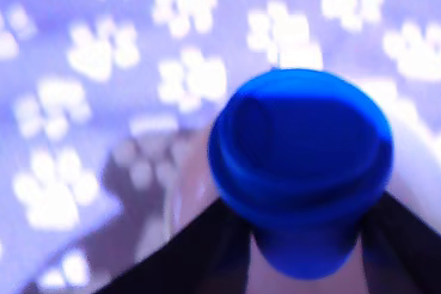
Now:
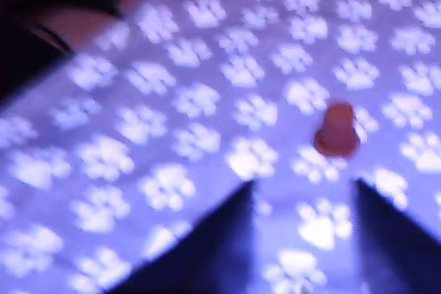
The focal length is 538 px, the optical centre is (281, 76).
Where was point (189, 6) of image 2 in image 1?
out of view
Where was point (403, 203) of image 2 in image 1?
[205, 23]
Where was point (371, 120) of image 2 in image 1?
out of view
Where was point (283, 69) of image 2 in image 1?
out of view
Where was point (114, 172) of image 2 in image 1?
out of view
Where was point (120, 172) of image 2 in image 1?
out of view
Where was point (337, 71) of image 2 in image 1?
out of view
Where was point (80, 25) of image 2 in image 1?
out of view
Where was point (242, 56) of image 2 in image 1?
out of view
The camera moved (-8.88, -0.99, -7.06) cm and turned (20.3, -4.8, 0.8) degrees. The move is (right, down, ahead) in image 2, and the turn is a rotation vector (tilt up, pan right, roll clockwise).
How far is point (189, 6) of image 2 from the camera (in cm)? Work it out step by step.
Match in image 1: out of view, so can't triangulate
Estimated depth ≈ 47.5 cm
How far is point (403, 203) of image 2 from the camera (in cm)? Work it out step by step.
Match in image 1: (205, 23)
Lens distortion: small
Without the rotation = (205, 23) rotated by (-20.3, 4.8, -0.8) degrees = (250, 217)
Parallax in x = 250 − 403 = -153 px
Pixels from centre = 250 − 281 = -31 px
Depth = (focal length × move right − pixels from centre × move ahead) / parallax = (538 × (-8.88) − (-31) × (-7.06)) / (-153) = (-4777.44 − 218.86) / (-153) = -4996.3 / (-153) = 32.7 cm
